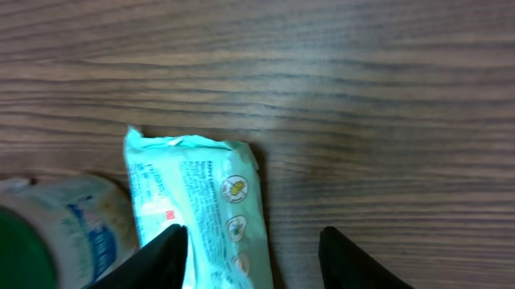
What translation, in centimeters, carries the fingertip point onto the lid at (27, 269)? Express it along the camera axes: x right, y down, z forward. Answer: (-8.5, 1.2, 0.2)
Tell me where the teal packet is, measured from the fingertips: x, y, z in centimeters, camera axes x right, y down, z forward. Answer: (-2.8, -1.9, 2.7)
